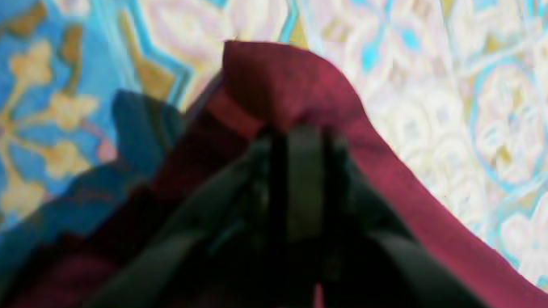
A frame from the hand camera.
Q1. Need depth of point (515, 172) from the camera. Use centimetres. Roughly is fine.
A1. That's 28 centimetres.

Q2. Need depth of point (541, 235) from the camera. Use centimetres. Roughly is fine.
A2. That's 30 centimetres.

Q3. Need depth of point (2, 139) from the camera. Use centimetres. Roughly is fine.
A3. That's 14 centimetres.

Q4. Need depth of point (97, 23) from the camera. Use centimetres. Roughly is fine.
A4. That's 16 centimetres.

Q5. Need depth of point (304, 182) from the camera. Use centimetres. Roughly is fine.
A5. That's 10 centimetres.

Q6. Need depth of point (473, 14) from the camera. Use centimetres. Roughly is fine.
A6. That's 27 centimetres.

